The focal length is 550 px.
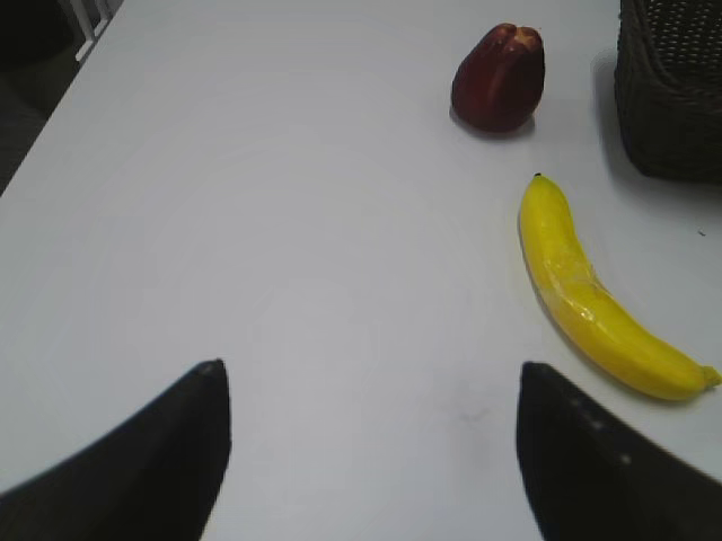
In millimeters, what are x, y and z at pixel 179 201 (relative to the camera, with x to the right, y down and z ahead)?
(-156, -45, 468)

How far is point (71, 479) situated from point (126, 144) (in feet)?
1.603

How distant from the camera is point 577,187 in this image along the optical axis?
1.606 feet

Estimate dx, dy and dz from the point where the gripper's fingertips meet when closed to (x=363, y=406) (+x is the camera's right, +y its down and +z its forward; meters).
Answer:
(-0.003, 0.067, 0.243)

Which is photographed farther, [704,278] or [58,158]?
[58,158]

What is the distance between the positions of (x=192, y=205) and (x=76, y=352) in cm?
14.8

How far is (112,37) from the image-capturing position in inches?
24.36

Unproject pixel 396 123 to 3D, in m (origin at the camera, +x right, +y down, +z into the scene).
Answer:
(0.031, -0.129, 0.541)

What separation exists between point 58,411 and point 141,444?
1.046 ft

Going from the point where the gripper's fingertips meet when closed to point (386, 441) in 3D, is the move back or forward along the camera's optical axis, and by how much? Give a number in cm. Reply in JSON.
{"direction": "forward", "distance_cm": 22.9}

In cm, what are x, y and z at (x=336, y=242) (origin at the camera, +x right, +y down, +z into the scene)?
(-2.2, -1.0, 44.6)

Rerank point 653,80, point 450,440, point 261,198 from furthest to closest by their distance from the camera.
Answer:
point 261,198 → point 653,80 → point 450,440

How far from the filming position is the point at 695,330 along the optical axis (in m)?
0.400

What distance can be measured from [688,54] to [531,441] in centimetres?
56.2

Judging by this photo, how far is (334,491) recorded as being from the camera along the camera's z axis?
0.329m

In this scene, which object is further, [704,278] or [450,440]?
[704,278]

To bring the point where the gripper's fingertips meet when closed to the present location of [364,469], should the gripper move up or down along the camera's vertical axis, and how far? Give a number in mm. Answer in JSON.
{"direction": "down", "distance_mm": 98}

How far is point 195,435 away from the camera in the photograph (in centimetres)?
9.8

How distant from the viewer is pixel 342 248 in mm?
443

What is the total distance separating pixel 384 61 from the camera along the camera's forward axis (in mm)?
606

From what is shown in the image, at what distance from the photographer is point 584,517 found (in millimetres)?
88

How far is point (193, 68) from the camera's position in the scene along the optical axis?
58.7 cm

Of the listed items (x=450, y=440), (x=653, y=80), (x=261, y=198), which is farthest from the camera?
(x=261, y=198)

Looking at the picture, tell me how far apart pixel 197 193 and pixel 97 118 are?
146mm

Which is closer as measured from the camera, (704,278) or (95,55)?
(704,278)

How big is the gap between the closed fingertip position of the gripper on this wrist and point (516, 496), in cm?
25.6

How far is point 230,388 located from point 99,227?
0.185 meters
